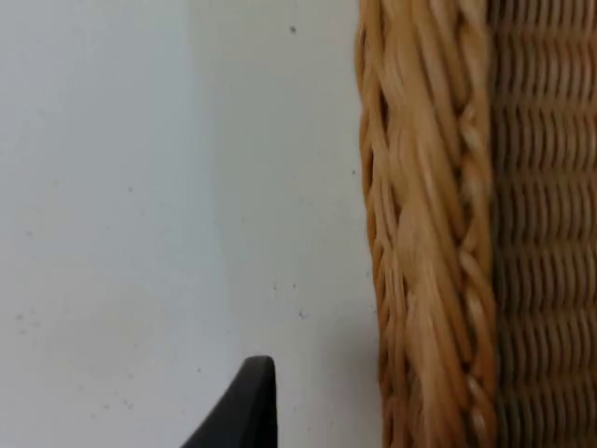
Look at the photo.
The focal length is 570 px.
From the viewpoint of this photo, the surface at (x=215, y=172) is 6.3 inches away.
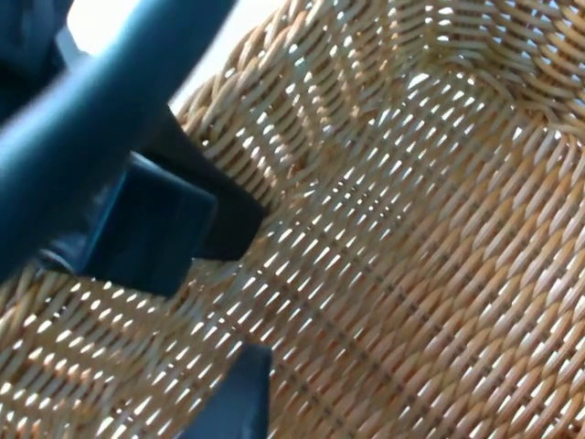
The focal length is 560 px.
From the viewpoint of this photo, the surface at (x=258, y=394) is 3.7 inches away.
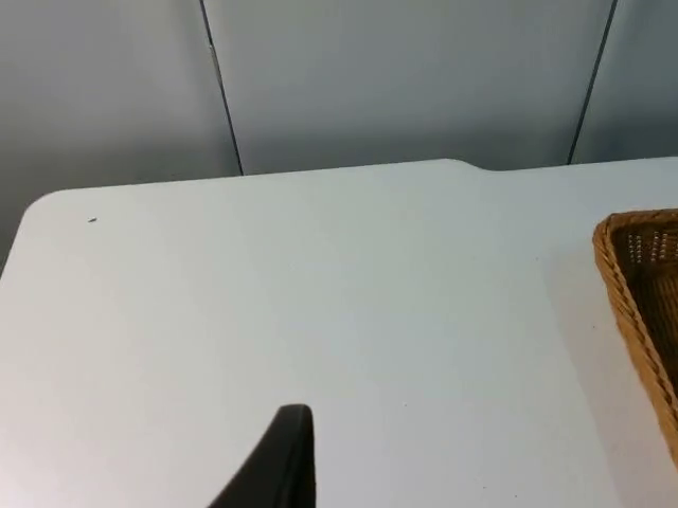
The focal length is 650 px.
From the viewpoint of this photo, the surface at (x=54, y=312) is 24.7 inches away.
